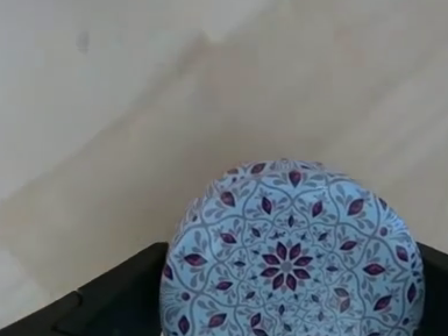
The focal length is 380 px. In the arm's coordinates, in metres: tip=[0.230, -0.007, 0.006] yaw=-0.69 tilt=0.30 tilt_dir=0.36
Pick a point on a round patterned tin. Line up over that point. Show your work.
Round patterned tin: at (292, 287)
Spot straight below the gripper: (277, 253)
Error right in the picture ≈ -0.003 m
Error up in the picture ≈ -0.001 m
Picture right, in the arm's axes = (cos(yaw), sin(yaw)) = (cos(-0.69), sin(-0.69)) = (0.771, -0.637)
Picture up, in the arm's axes = (-sin(yaw), cos(yaw)) = (0.637, 0.771)
Move = error right × picture right + error up × picture up = -0.003 × (0.771, -0.637) + (-0.001) × (0.637, 0.771) = (-0.003, 0.001) m
Target = tip + move = (0.230, -0.007) + (-0.003, 0.001) = (0.227, -0.006) m
Distance to move = √((-0.003)² + 0.001²) = 0.003 m
Lined up before moving (within 0.02 m)? 0.003 < 0.02, so yes
